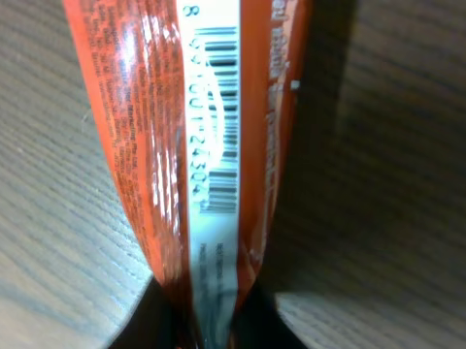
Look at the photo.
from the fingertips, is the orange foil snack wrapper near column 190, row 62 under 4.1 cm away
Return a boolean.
False
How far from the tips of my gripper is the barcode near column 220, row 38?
The gap is 7.1 cm.
